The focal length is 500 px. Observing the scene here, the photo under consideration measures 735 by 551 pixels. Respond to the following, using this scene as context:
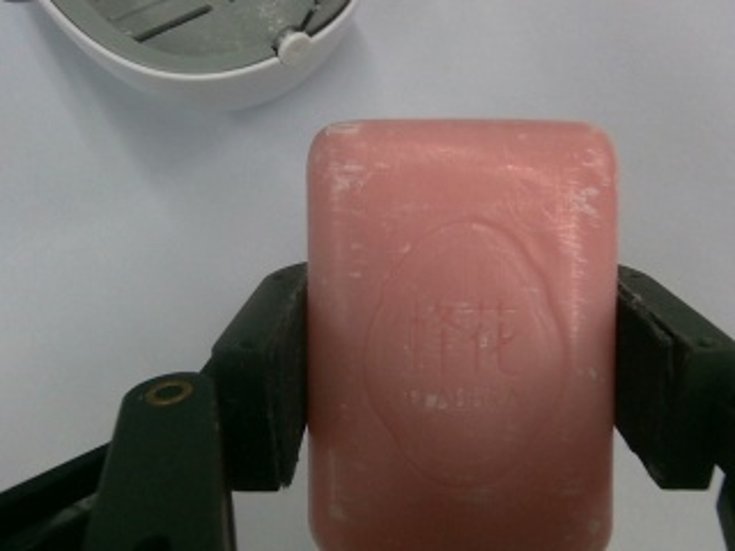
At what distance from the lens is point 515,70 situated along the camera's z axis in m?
0.18

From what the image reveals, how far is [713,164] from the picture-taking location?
16.9cm

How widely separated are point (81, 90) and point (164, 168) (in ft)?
0.14

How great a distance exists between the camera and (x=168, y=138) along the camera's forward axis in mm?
182

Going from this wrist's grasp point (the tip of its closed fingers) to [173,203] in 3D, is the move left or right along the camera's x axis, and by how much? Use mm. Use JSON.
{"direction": "left", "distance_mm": 86}

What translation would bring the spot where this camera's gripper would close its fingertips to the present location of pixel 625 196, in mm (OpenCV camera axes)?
(73, -37, 59)

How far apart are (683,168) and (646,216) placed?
23 mm

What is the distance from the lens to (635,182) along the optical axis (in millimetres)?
170

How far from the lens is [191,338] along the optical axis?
0.573 feet

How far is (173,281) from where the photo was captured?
6.97 inches

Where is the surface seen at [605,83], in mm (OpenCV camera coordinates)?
(87, -70, 174)

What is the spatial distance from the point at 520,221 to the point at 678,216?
0.12 m

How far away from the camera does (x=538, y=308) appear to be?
78mm

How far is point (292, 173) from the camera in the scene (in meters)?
0.18

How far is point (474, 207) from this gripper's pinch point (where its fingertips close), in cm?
3.8

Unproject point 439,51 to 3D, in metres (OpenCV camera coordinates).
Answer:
(0.027, -0.081, 0.179)

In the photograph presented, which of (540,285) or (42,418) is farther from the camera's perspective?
(42,418)

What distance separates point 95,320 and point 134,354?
0.71 inches

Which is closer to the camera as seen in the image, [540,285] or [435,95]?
[540,285]

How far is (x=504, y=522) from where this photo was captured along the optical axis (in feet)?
0.26

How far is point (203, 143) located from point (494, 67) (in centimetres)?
10.8

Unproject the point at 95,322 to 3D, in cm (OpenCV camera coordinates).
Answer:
(-9.2, 1.6, 17.7)

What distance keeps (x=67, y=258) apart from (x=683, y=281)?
0.21 metres

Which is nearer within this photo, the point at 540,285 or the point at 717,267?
the point at 540,285

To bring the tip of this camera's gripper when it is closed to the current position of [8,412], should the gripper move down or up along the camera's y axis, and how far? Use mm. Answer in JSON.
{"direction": "down", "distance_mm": 37}
